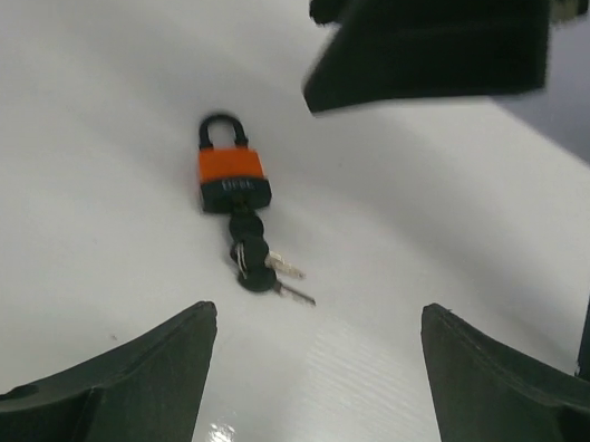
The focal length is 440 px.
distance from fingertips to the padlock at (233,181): 16.2 cm
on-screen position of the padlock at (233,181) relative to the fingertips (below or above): above
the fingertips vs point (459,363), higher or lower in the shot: higher
